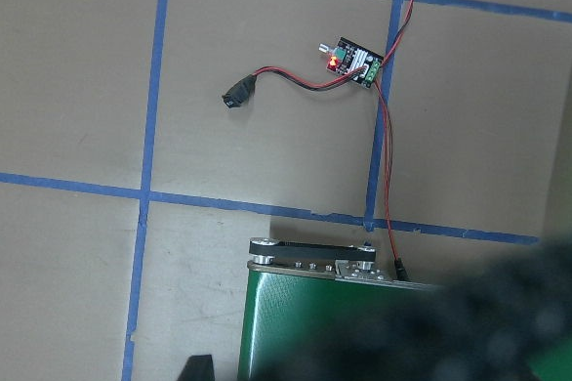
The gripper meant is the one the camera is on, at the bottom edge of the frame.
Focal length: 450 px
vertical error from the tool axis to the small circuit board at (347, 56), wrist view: up 169 mm
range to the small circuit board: 462 mm
